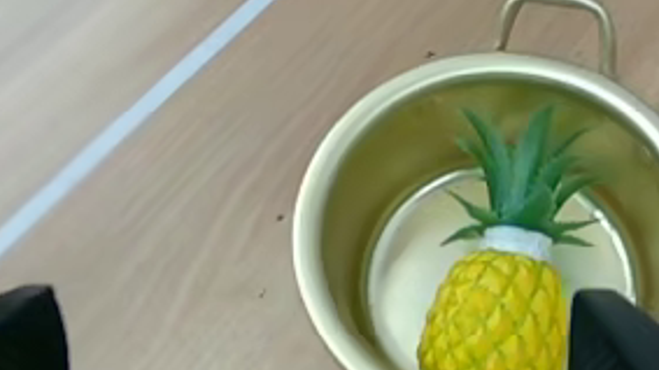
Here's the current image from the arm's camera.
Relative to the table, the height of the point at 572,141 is 5 cm.
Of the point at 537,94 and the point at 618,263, the point at 618,263 is lower.
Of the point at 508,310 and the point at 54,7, the point at 508,310 is higher.
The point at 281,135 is 0 cm above the table.
